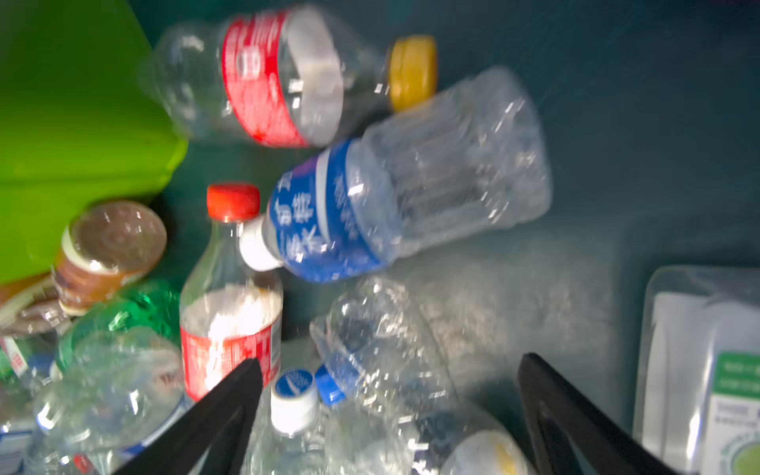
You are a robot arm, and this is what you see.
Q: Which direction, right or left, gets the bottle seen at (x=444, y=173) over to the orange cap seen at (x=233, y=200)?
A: Left
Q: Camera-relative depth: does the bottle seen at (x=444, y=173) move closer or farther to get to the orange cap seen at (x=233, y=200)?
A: Farther
